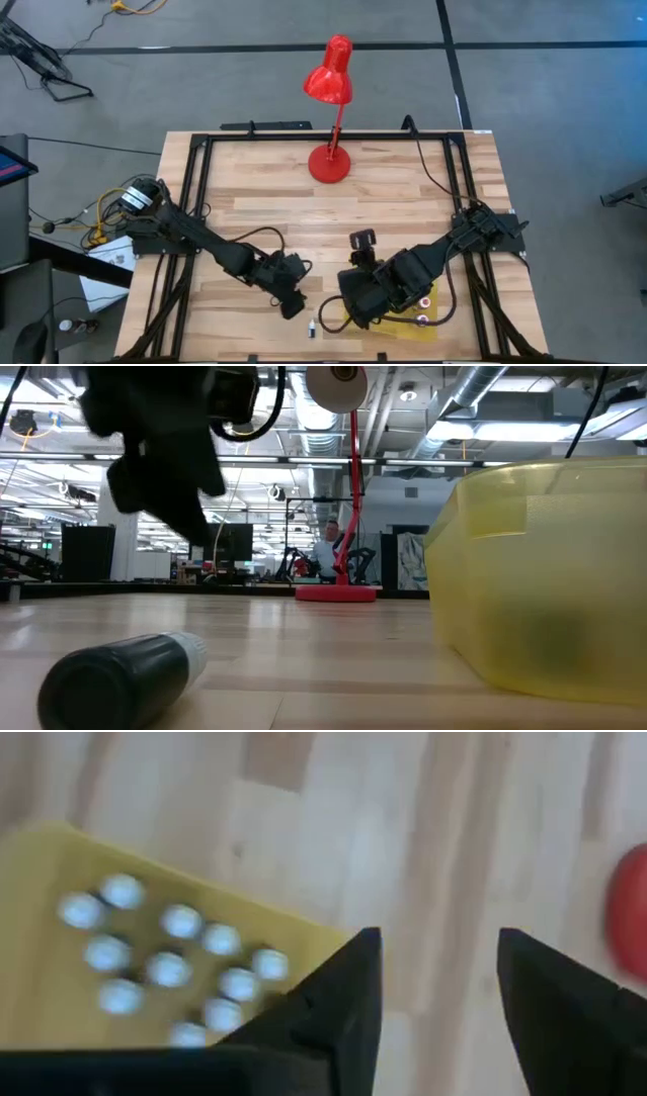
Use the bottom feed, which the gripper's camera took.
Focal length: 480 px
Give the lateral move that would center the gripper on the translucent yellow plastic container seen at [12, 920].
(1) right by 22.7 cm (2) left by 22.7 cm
2

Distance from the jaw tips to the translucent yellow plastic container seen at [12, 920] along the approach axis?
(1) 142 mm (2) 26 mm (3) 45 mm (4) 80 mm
1

